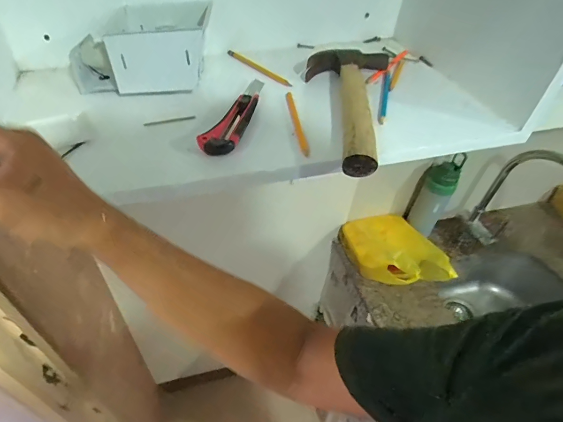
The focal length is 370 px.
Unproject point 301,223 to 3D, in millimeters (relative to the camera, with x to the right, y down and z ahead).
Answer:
(64, 41, 1228)

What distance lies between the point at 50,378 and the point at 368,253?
795mm

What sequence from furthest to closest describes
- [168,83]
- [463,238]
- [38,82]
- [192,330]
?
[463,238]
[38,82]
[168,83]
[192,330]

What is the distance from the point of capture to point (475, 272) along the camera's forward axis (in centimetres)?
124.3

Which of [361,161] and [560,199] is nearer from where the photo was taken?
[361,161]

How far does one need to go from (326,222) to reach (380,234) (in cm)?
17.7

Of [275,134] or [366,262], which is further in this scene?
[366,262]

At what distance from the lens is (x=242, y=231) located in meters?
1.325

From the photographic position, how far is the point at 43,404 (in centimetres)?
48.4

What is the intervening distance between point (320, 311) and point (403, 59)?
1.061 metres

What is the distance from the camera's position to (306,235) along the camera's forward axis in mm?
1271

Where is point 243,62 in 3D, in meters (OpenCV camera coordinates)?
(-0.066, -0.252, 0.619)

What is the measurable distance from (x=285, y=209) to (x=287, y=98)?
67.0cm

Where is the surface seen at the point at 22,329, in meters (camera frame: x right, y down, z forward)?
(-0.337, 0.154, 0.449)

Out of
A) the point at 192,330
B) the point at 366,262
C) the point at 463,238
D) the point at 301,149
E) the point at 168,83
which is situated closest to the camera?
the point at 192,330

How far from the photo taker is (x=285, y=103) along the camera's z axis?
527 mm

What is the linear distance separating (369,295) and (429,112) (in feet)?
2.096

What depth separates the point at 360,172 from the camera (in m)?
0.414

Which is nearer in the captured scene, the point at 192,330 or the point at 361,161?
the point at 192,330

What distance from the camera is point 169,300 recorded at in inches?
13.12

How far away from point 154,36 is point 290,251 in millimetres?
988

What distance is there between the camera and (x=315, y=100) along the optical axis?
0.523 metres

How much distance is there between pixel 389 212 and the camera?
3.736 feet
